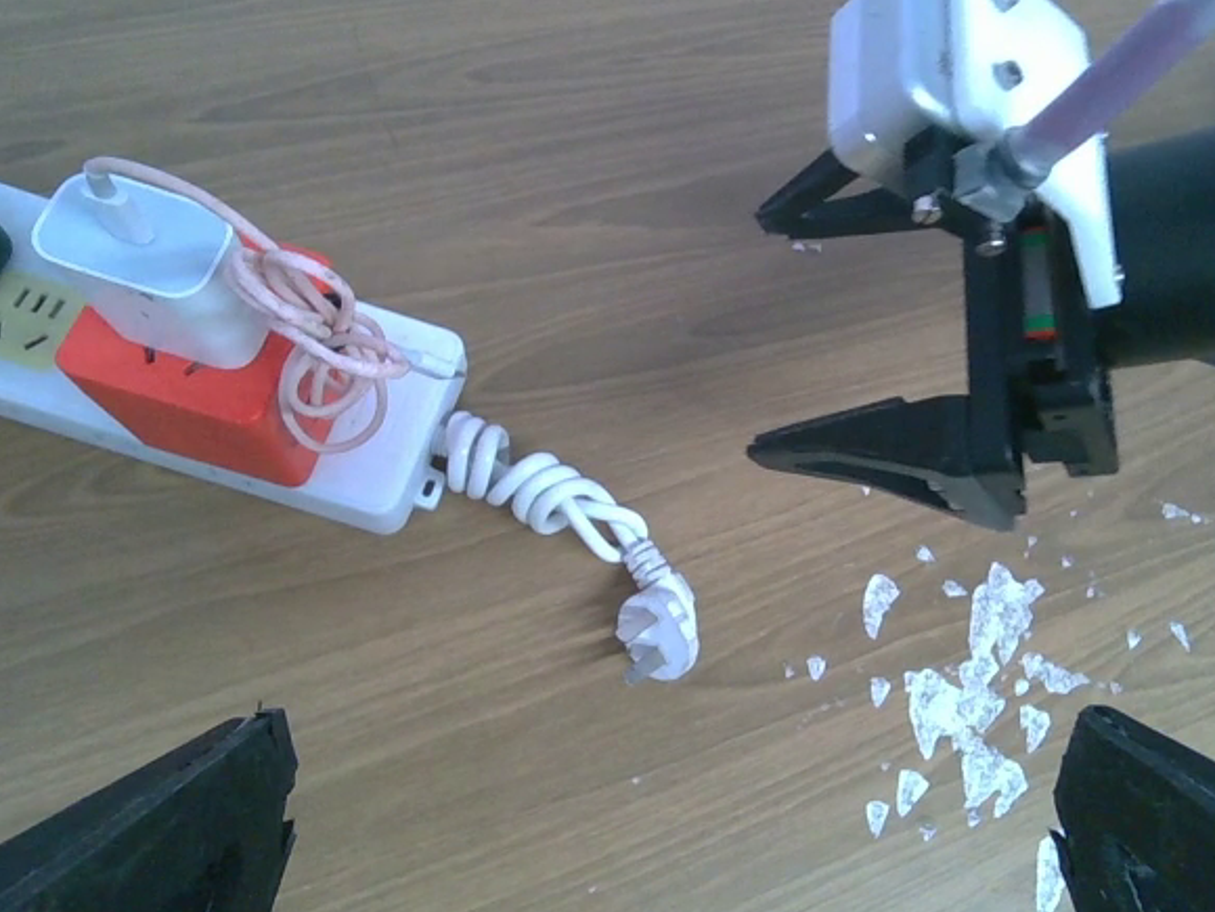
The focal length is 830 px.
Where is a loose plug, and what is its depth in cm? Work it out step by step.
Position in the image: (658, 634)
Opposite edges: (657, 548), (657, 680)
Size in the image = 680 - 548 = 132 px
True size ≈ 4.9 cm
Distance = focal length * true size / size in the image = 830 * 4.9 / 132 = 30.8 cm
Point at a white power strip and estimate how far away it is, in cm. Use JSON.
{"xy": [396, 451], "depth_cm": 29.5}
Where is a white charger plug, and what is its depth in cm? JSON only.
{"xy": [135, 248], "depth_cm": 19.6}
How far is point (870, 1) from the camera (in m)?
0.174
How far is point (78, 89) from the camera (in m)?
0.358
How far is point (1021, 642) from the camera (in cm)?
34.6
